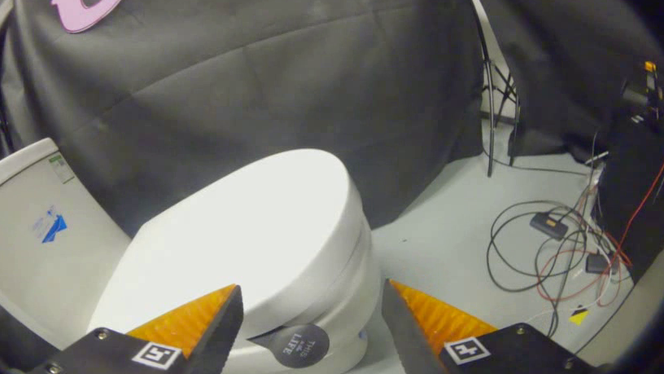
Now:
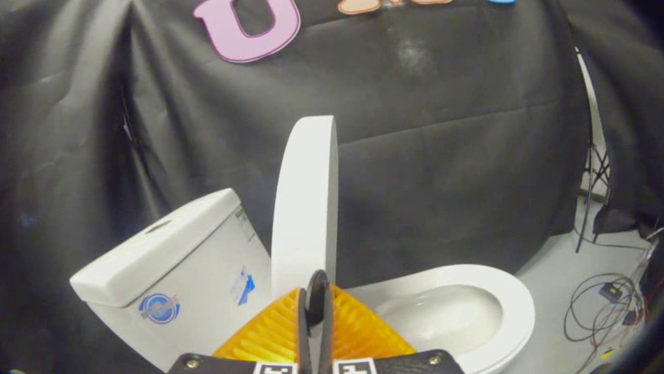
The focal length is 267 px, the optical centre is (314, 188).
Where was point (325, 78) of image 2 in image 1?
[144, 23]
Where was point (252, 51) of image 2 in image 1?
[89, 19]
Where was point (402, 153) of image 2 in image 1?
[222, 77]
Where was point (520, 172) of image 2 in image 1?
[379, 82]
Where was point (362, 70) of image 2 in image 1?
[178, 7]
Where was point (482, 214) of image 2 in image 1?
[338, 133]
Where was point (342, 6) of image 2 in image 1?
out of view
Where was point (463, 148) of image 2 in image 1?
[294, 61]
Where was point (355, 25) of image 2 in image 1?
out of view
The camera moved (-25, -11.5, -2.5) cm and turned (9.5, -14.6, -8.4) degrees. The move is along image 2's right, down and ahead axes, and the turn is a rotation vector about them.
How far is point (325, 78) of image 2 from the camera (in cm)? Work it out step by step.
Match in image 1: (144, 23)
Lens distortion: too large to triangulate
Depth ≈ 61.0 cm
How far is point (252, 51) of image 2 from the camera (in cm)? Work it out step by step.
Match in image 1: (89, 19)
Lens distortion: too large to triangulate
Depth ≈ 59.5 cm
